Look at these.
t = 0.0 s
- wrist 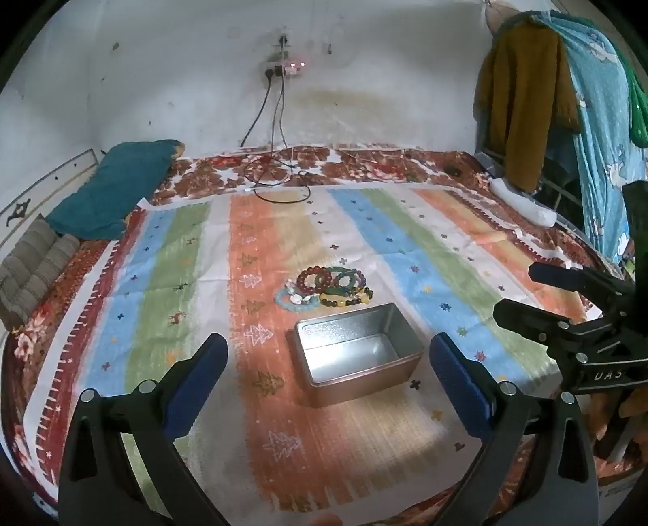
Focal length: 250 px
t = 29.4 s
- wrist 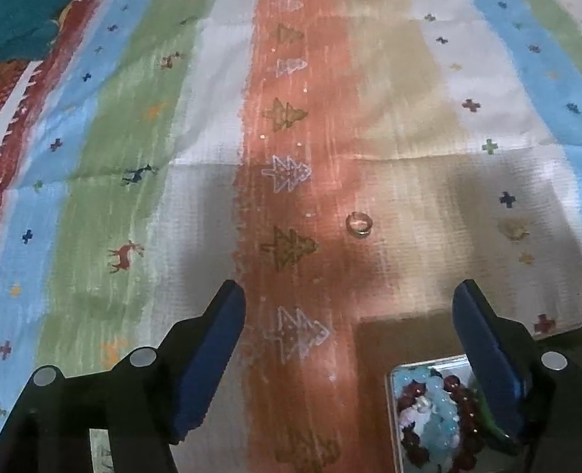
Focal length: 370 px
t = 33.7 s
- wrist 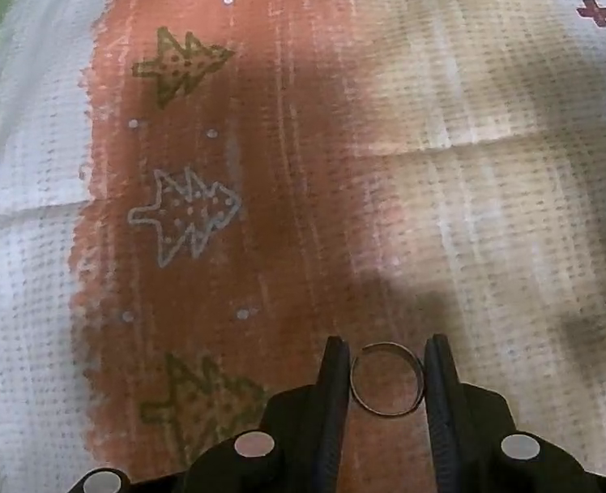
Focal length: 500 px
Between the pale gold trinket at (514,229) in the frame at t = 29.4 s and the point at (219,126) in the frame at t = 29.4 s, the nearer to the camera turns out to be the pale gold trinket at (514,229) in the frame at t = 29.4 s.
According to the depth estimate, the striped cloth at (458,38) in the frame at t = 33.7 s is 18.6 centimetres from the camera.
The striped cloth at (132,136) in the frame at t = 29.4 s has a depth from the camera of 33.8 centimetres.
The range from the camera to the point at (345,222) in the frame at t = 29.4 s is 28.1 centimetres.
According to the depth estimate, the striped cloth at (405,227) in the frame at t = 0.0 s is 65.5 centimetres from the camera.
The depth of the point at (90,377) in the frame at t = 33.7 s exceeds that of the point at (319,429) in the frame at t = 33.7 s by 7.5 centimetres.
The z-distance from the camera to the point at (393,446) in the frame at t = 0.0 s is 22.3 centimetres.
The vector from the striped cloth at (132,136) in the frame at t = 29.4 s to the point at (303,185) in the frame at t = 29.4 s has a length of 18.6 centimetres.
